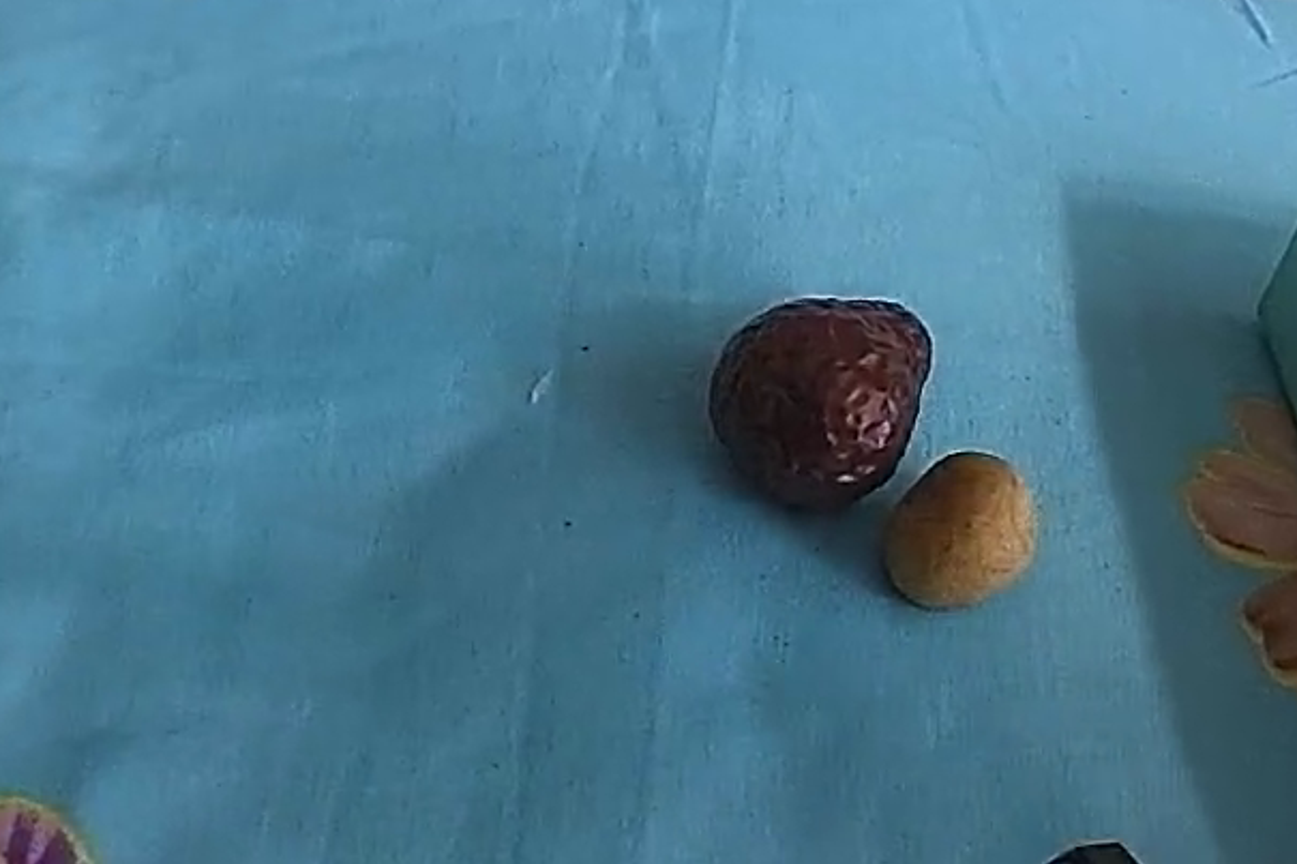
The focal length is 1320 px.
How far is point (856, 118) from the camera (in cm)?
26.8
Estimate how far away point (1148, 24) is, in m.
0.30
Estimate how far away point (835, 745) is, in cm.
18.4
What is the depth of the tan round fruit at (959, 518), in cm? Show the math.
Physical size ≈ 2.4 cm
Endpoints: (959, 453), (959, 607)
Size in pixels = 607 − 453 = 154 px
Distance from the camera = focal length × physical size ÷ size in pixels = 1320 × 2.4 ÷ 154 = 20.6 cm
